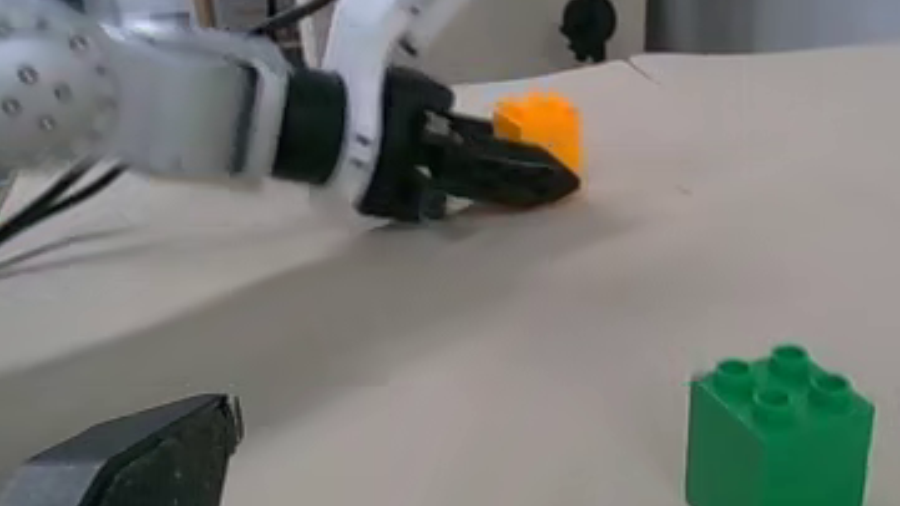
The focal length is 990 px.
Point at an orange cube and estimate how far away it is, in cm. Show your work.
Location: (542, 130)
Edge pixels: (500, 100), (582, 142)
Apparent span = √((582 - 500)² + (142 - 100)²) = 92 px
Real span ≈ 4.4 cm
Depth = focal length · real span / apparent span = 990 · 4.4 / 92 = 47.3 cm
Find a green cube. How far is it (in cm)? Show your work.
Location: (779, 457)
Edge pixels: (685, 451), (865, 460)
Apparent span = √((865 - 685)² + (460 - 451)²) = 180 px
Real span ≈ 4.3 cm
Depth = focal length · real span / apparent span = 990 · 4.3 / 180 = 23.6 cm
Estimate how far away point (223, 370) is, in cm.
33.4
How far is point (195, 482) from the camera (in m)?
0.091
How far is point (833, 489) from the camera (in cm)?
23.6
